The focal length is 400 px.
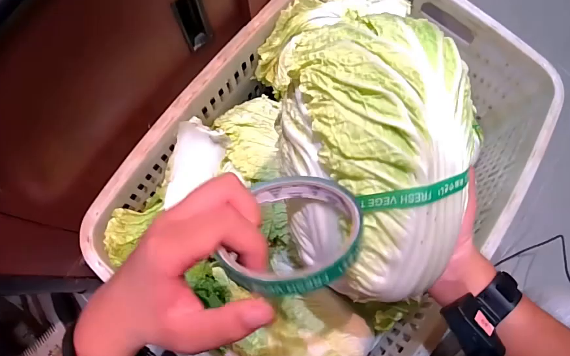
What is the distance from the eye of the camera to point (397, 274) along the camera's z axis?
0.839 feet

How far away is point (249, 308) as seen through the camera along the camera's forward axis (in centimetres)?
19.8

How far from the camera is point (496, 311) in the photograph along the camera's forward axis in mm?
317

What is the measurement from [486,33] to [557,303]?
0.399m

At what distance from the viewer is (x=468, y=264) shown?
0.338 m

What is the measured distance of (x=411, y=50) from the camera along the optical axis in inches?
9.44

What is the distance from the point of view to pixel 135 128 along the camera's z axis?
0.471m

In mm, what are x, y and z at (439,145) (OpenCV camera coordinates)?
(96, -20, 237)

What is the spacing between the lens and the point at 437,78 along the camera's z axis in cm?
23.9

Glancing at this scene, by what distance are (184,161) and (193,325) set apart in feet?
1.055

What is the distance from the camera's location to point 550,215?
801 millimetres

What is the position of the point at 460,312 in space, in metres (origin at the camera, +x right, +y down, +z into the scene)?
(0.146, 0.115, 0.301)

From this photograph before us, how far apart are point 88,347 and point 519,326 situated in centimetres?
36.6

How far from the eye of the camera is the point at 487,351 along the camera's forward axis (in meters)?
0.292

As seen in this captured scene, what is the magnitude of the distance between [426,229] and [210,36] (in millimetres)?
354

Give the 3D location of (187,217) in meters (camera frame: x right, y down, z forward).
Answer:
(-0.054, 0.022, 0.219)
